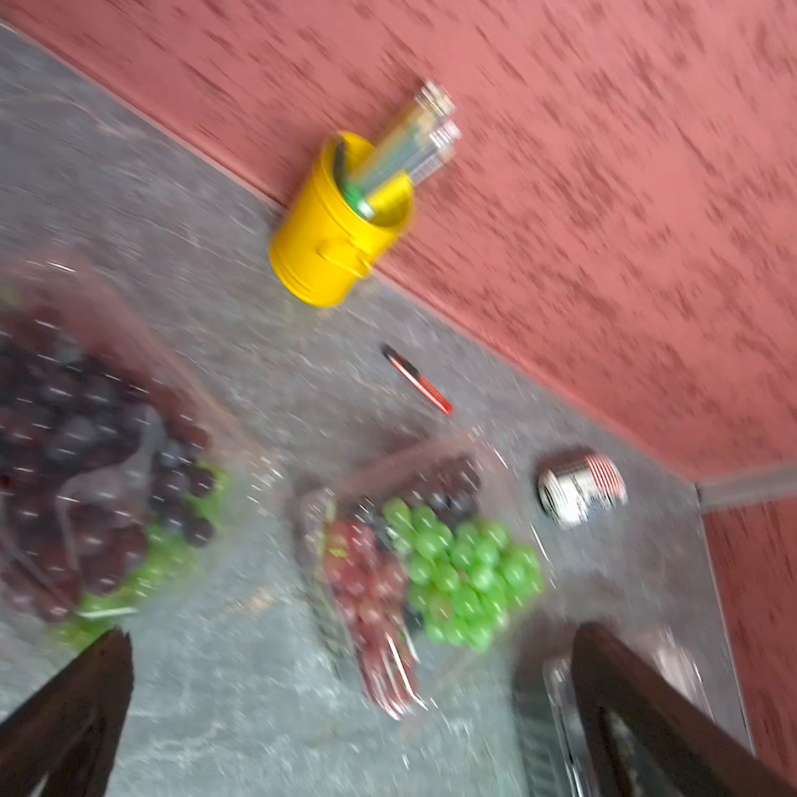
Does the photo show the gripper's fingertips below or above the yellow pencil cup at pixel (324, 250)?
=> Below.
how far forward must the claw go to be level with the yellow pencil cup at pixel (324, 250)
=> 342 mm.
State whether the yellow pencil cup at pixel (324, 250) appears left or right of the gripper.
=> Left.
